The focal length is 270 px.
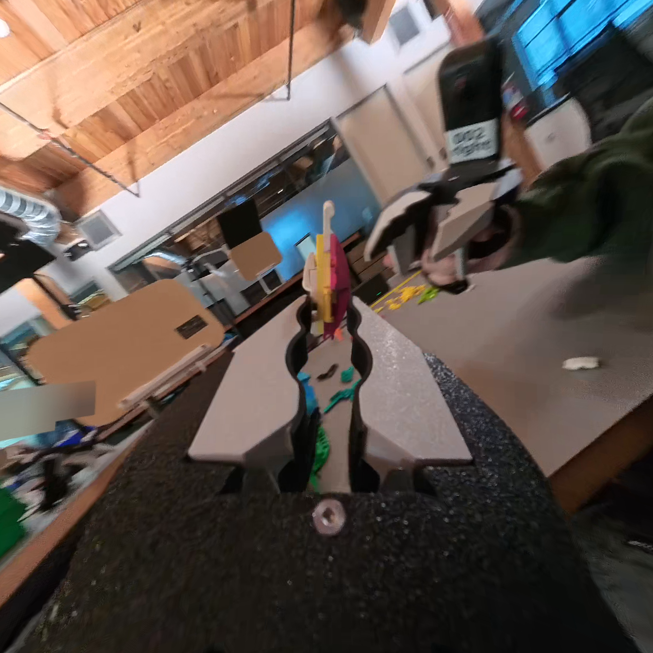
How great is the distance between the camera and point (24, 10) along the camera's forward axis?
1.913m

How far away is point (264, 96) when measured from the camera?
3.660 m

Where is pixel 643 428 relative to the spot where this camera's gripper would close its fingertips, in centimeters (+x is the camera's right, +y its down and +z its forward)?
(18.5, 7.5, 0.8)

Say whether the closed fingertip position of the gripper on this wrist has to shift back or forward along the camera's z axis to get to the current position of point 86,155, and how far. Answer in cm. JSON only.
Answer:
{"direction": "forward", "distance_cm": 309.4}

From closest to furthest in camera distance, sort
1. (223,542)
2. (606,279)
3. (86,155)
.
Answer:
(223,542), (606,279), (86,155)

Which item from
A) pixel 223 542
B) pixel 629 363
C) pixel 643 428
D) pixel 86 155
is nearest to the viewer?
pixel 223 542

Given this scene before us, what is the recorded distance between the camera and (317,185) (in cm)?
405.5

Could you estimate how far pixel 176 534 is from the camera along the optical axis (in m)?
0.047

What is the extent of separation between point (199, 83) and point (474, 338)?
4581 mm

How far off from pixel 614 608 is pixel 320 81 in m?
5.107

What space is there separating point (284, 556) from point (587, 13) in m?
6.922

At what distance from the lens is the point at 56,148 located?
2.936 m

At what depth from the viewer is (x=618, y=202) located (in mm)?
243

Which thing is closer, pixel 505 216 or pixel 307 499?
pixel 307 499

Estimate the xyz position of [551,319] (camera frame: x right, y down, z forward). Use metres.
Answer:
(0.219, -0.006, 0.266)

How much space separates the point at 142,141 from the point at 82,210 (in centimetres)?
114.6

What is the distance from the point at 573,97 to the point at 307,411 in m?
2.571

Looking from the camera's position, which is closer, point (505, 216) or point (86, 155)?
point (505, 216)

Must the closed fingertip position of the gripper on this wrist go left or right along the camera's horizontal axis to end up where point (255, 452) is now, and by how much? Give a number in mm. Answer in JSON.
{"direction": "left", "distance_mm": 17}

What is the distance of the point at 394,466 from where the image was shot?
6.6 cm

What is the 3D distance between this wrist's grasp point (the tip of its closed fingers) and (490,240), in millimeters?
172

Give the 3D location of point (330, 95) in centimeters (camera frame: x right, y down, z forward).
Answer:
(5.5, -325.4, 385.7)

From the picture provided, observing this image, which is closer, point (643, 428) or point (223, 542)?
point (223, 542)

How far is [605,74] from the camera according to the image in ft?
4.824

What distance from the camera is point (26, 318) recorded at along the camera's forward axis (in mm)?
3542

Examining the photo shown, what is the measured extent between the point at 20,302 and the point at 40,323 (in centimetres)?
32.7

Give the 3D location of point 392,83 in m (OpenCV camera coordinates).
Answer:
(0.956, -3.533, 3.978)
